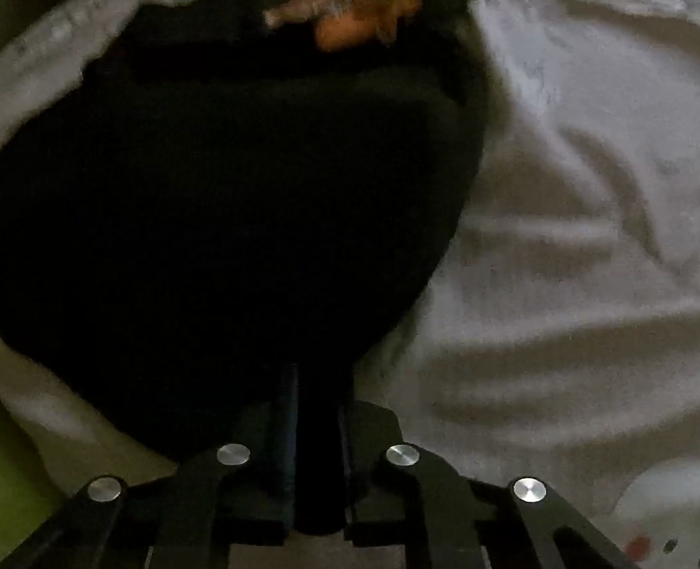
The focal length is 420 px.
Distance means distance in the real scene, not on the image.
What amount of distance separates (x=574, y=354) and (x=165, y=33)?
0.404m

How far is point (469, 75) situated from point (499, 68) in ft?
0.065

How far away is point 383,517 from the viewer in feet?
0.219

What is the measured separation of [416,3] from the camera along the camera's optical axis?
25.5 cm

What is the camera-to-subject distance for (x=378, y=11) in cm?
25.4

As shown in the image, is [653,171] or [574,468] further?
[653,171]

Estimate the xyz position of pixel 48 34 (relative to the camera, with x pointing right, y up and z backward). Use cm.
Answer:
(-55.4, 46.9, -51.5)

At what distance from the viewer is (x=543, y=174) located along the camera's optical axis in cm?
16.5

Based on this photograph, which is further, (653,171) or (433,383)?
(653,171)

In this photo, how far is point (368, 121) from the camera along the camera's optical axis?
0.179m

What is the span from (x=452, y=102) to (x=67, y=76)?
18.51 inches

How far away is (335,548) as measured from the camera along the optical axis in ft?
0.385

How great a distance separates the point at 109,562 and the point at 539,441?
0.402ft

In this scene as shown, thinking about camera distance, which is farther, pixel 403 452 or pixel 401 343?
pixel 401 343

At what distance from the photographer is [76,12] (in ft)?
1.741

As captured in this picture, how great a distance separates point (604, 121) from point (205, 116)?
0.222m

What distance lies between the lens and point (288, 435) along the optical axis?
0.085m

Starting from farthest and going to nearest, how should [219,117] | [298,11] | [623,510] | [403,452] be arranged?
1. [298,11]
2. [219,117]
3. [623,510]
4. [403,452]

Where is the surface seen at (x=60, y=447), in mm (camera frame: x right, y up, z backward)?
(-134, -78, -149)

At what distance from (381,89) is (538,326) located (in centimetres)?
13.6

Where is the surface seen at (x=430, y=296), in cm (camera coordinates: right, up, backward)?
(3.0, -0.5, -15.4)

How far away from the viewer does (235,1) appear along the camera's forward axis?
0.345 m

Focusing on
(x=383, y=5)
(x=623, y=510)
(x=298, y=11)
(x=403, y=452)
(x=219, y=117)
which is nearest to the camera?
(x=403, y=452)
